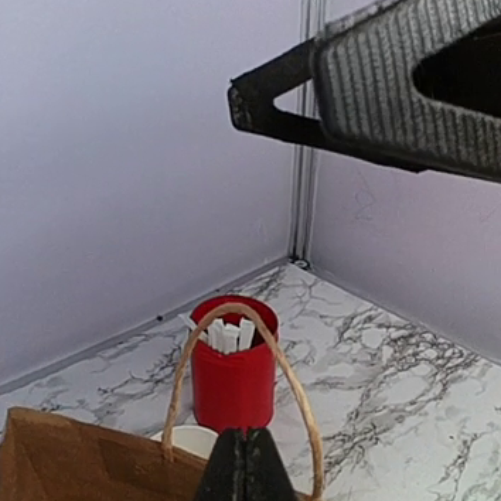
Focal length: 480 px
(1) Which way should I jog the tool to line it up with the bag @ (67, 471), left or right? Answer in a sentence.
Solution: In this image, the bag @ (67, 471) sits on the gripper's left.
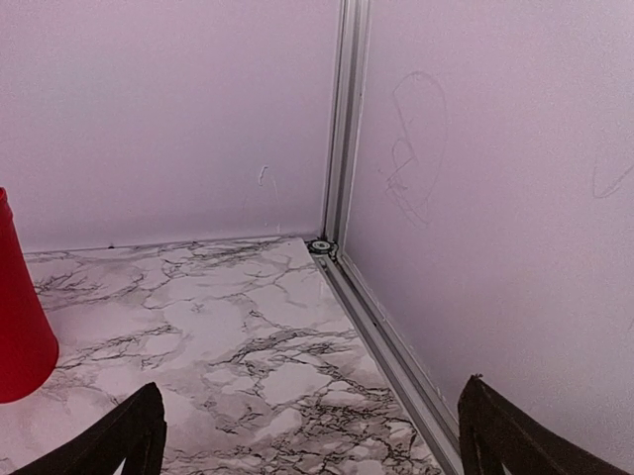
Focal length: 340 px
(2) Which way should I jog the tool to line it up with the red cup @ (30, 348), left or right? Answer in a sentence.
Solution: In this image, the red cup @ (30, 348) sits on the gripper's left.
